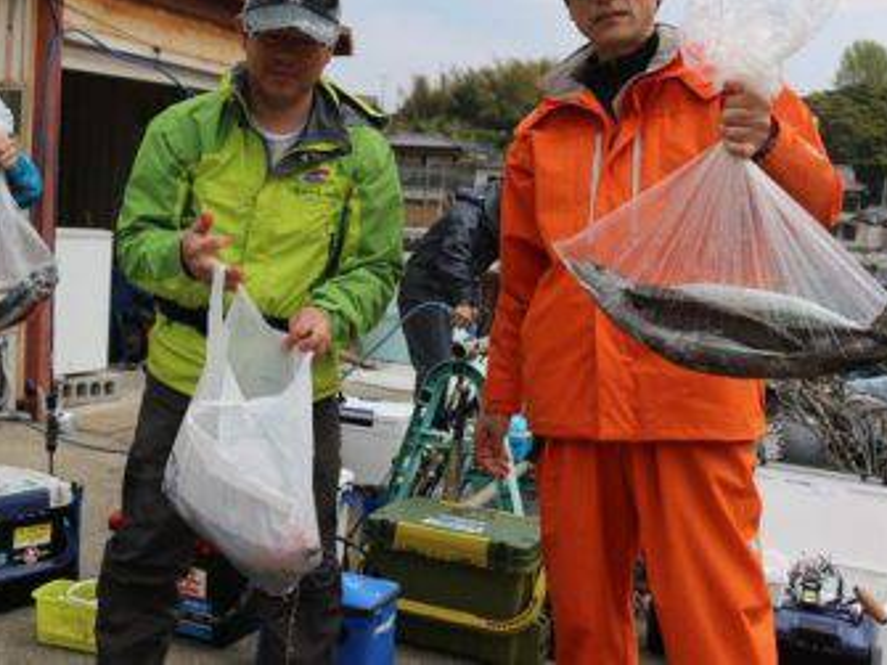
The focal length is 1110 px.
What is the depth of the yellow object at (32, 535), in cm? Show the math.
Edge pixels: (12, 537), (52, 532)
True size ~ 14.2 cm
Apparent size = sqrt((52 - 12)**2 + (537 - 532)**2) = 40 px
Distance from the camera = focal length * true size / apparent size = 1110 * 14.2 / 40 = 394.1 cm
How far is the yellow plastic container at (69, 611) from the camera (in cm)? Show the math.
Edge pixels: (64, 579), (65, 649)
True size ~ 22.8 cm
Apparent size = sqrt((65 - 64)**2 + (649 - 579)**2) = 70 px
Distance from the camera = focal length * true size / apparent size = 1110 * 22.8 / 70 = 361.5 cm
